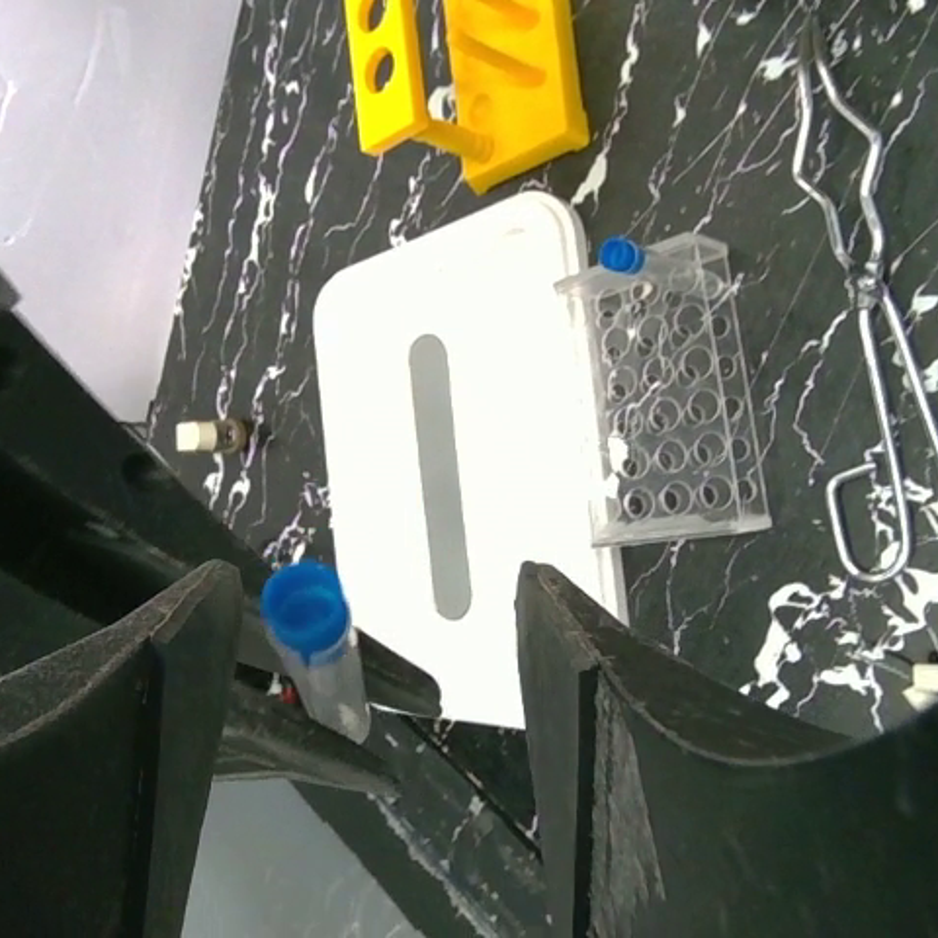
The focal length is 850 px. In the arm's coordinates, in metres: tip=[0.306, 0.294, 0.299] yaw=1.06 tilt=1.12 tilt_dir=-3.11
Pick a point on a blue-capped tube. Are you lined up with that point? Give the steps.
Blue-capped tube: pixel (303, 604)
Going straight down, the gripper lands at: (373, 577)
Gap right in the image ≈ 0.005 m (measured parallel to the ground, though from here the point appears left of the landing spot)
Gap up in the image ≈ -0.002 m
Image right, in the arm's axes = (cos(yaw), sin(yaw)) = (cos(1.06), sin(1.06)) = (0.489, 0.872)
Image up, in the arm's axes = (-sin(yaw), cos(yaw)) = (-0.872, 0.489)
Move = gap right * image right + gap up * image up = 0.005 * (0.489, 0.872) + (-0.002) * (-0.872, 0.489) = (0.004, 0.003) m
Target = tip + move = (0.306, 0.294) + (0.004, 0.003) = (0.310, 0.297) m
Distance to move = sqrt(0.004^2 + 0.003^2) = 0.005 m
Lined up (within 0.02 m)? 0.005 < 0.02, so yes
